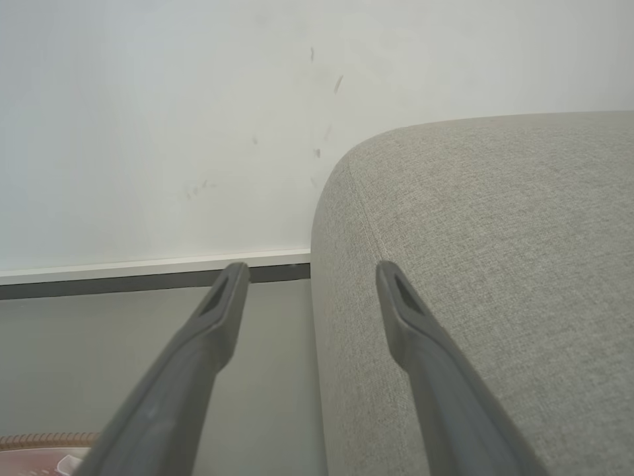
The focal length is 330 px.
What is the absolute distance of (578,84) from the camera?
42.7 cm

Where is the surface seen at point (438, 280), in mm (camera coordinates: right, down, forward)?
(59, 20, 155)

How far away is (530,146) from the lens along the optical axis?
0.228m

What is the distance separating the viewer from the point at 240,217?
53.0 cm

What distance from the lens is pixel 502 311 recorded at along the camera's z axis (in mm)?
130

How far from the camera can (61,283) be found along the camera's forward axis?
59.1 cm

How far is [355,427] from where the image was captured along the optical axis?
151mm

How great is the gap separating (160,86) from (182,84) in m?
0.029

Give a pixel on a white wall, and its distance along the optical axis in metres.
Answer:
(99, 131), 0.450 metres

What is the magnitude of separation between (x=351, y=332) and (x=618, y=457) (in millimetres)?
121

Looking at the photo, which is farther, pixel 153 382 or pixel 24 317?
pixel 24 317

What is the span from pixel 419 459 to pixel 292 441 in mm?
330

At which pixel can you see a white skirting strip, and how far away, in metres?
(99, 269), 0.565 metres

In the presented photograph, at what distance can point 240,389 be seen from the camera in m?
0.446

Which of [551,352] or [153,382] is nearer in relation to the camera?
[153,382]

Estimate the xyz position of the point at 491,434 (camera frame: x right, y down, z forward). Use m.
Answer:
(0.031, 0.035, 0.054)

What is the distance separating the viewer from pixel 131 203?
51.0 centimetres

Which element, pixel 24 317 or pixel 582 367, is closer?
pixel 582 367

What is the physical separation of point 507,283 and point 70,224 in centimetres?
62.1
